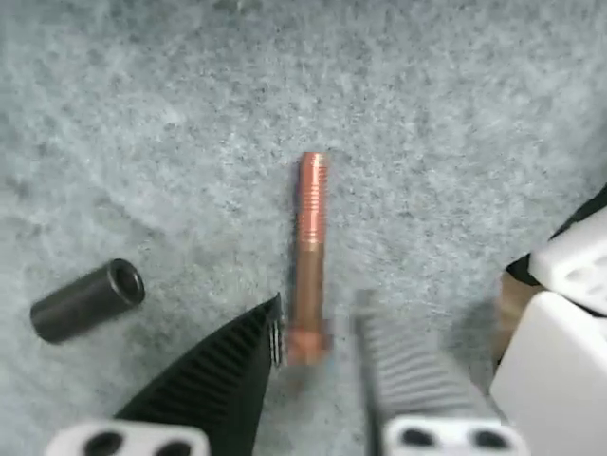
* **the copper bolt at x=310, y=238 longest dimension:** 7.5 cm.
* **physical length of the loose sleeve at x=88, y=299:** 4.3 cm.
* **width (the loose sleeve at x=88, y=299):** 1.8 cm.
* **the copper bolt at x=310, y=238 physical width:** 1.0 cm.
